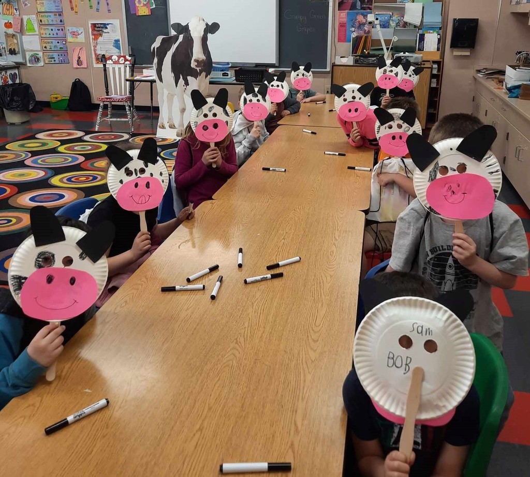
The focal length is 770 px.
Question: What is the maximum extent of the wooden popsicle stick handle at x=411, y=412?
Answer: 0.15 meters

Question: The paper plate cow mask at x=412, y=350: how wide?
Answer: 0.19 meters

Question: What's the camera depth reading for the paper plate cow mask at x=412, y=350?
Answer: 1.25 meters

